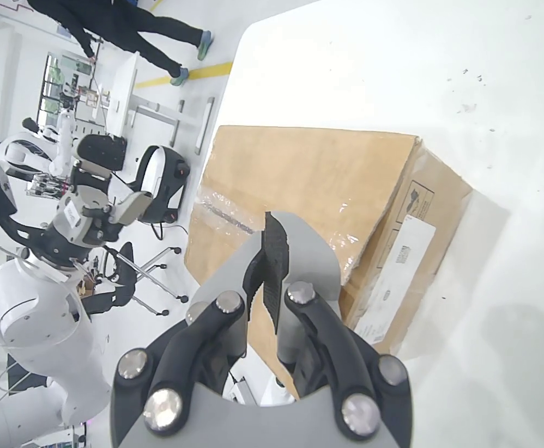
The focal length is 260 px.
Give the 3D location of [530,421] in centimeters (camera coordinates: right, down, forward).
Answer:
(24.5, 18.5, 21.6)

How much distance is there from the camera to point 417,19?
35.1cm

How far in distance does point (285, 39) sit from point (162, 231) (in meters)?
2.117

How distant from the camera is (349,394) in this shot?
0.058m

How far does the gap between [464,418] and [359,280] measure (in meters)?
0.224

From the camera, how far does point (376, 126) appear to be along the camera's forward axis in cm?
38.4

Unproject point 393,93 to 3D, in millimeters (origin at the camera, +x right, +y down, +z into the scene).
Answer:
(169, -183, 369)

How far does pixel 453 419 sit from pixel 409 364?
0.069 m

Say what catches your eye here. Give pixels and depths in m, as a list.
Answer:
- box (310,172): 0.247 m
- white label (397,271): 0.227 m

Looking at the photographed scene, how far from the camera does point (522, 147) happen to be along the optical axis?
9.95 inches

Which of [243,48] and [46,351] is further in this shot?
[243,48]

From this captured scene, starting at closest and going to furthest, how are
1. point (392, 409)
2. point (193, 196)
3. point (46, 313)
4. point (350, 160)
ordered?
point (392, 409)
point (350, 160)
point (46, 313)
point (193, 196)

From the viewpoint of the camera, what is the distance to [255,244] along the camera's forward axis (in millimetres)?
118

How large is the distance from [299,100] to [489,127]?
12.98 inches

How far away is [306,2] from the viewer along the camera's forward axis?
1.473 meters

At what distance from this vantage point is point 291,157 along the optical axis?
0.893 feet

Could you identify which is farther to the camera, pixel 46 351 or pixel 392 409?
pixel 46 351

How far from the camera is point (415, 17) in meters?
0.354
